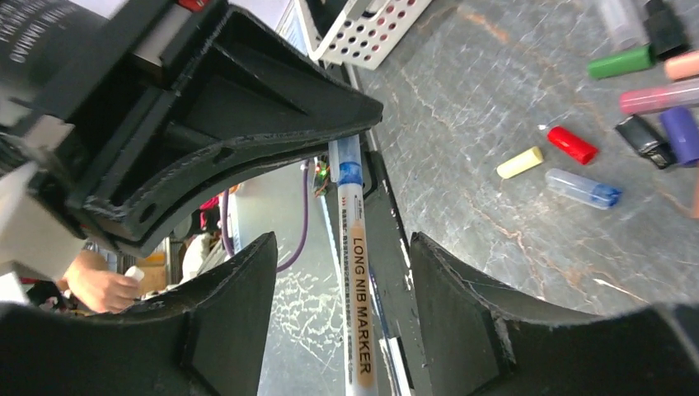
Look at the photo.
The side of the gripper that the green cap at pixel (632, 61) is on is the right.
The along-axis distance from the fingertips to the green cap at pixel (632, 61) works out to 0.110 meters.
